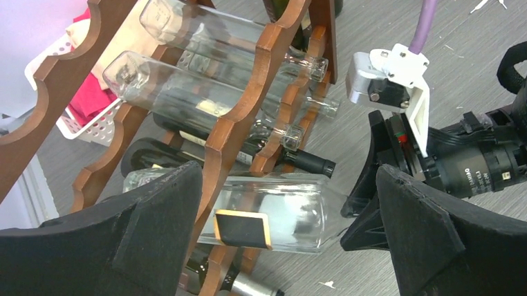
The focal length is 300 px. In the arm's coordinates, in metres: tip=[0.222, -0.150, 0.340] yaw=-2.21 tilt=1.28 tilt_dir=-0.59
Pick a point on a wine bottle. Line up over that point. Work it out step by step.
Wine bottle: at (306, 161)
Spot straight below the gripper: (312, 206)
Gap right in the picture ≈ -0.023 m
Gap up in the picture ≈ 0.090 m
Picture right, in the arm's axes = (cos(yaw), sin(yaw)) = (cos(-2.21), sin(-2.21)) = (-0.597, -0.803)
Picture up, in the arm's axes = (-sin(yaw), cos(yaw)) = (0.803, -0.597)
Move = gap right × picture right + gap up × picture up = -0.023 × (-0.597, -0.803) + 0.090 × (0.803, -0.597) = (0.086, -0.035) m
Target = tip + move = (0.222, -0.150) + (0.086, -0.035) = (0.308, -0.185) m
Distance to move = √(0.086² + (-0.035)²) = 0.093 m
Lined up already (within 0.02 m)? 0.093 ≥ 0.02, so no
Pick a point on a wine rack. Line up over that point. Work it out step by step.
Wine rack: at (61, 72)
Spot straight below the gripper: (312, 206)
Gap right in the picture ≈ -0.247 m
Gap up in the picture ≈ 0.129 m
Picture right, in the arm's axes = (cos(yaw), sin(yaw)) = (cos(-2.21), sin(-2.21)) = (-0.597, -0.803)
Picture up, in the arm's axes = (-sin(yaw), cos(yaw)) = (0.803, -0.597)
Move = gap right × picture right + gap up × picture up = -0.247 × (-0.597, -0.803) + 0.129 × (0.803, -0.597) = (0.251, 0.121) m
Target = tip + move = (0.222, -0.150) + (0.251, 0.121) = (0.473, -0.029) m
Distance to move = √(0.251² + 0.121²) = 0.279 m
Lined up already (within 0.02 m)? 0.279 ≥ 0.02, so no
